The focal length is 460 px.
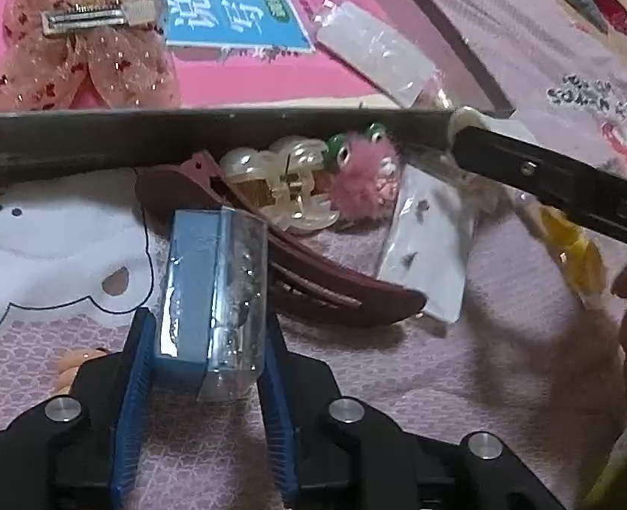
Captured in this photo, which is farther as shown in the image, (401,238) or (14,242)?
(401,238)

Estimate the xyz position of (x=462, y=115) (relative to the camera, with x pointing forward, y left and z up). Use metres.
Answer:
(0.199, -0.071, 0.061)

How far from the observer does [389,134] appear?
206 millimetres

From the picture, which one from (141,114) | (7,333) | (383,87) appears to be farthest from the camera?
(383,87)

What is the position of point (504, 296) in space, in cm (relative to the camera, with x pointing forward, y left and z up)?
(21.9, -9.8, -2.2)

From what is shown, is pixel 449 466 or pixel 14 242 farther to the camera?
pixel 14 242

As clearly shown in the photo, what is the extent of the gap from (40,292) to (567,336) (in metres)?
0.250

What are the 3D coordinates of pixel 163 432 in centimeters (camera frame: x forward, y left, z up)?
(12.5, 4.2, -5.4)

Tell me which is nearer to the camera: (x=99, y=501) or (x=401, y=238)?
(x=99, y=501)

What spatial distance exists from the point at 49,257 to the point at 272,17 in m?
0.197

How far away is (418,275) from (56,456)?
0.156 meters

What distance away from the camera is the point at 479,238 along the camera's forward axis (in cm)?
23.2

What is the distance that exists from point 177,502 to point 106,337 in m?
0.055

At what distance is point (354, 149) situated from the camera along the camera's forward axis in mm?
182

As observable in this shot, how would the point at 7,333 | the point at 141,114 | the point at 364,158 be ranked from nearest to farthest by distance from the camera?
the point at 7,333, the point at 141,114, the point at 364,158

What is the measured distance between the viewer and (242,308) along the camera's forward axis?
4.39 inches

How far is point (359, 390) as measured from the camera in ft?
0.527

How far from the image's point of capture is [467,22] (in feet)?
1.236

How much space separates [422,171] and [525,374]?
0.109 metres

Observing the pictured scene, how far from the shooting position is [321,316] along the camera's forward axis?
16.3cm

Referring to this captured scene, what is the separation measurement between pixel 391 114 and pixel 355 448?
15.5 cm

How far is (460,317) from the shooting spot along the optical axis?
0.199 m

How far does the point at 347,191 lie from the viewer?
180 mm
